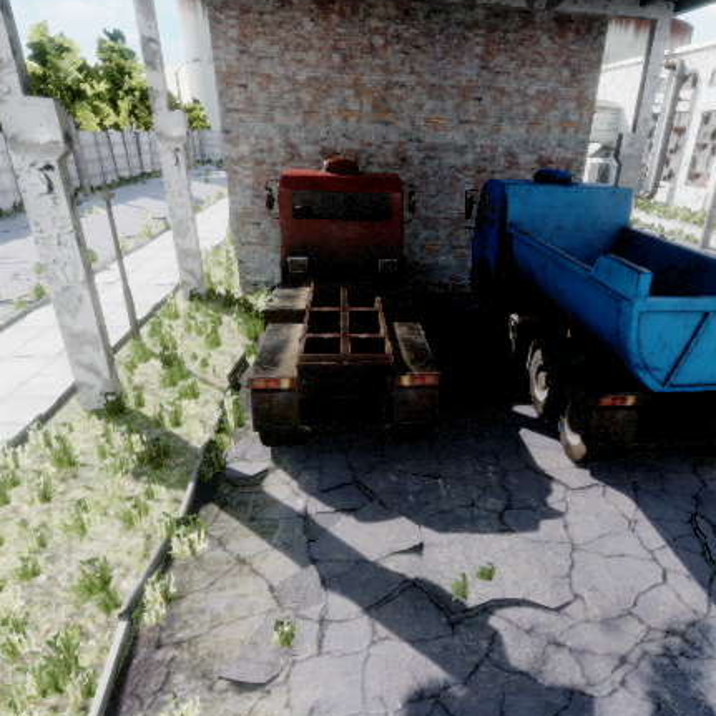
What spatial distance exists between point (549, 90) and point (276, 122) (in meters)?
7.75

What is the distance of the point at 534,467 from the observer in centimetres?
803

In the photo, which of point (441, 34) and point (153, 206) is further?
point (153, 206)

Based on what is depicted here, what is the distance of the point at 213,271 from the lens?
18.8m

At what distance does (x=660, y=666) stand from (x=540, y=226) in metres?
9.05

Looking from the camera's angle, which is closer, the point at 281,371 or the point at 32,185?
the point at 281,371

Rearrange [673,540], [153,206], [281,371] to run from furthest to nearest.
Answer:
[153,206] > [281,371] > [673,540]

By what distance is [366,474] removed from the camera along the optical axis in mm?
7948

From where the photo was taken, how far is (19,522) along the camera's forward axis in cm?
728

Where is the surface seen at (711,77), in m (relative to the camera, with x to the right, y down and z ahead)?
(25.76, -20.22, 37.48)

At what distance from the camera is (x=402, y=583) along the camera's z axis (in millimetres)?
5930

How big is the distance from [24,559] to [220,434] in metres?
3.00

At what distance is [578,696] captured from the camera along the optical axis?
4499 millimetres

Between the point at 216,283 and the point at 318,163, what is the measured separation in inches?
192

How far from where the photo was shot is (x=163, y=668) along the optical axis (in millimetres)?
5119

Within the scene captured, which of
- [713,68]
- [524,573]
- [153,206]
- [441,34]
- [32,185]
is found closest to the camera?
[524,573]

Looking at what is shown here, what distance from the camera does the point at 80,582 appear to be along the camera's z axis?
585 centimetres

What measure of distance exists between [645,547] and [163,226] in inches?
1022

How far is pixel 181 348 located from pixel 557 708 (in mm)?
10560

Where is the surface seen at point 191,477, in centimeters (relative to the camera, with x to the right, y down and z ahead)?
(-232, 175, 784)

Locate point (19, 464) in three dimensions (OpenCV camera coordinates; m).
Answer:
(-4.96, 1.64, 8.52)

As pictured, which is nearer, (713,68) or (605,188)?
(605,188)

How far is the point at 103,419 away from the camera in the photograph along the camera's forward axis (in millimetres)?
9217
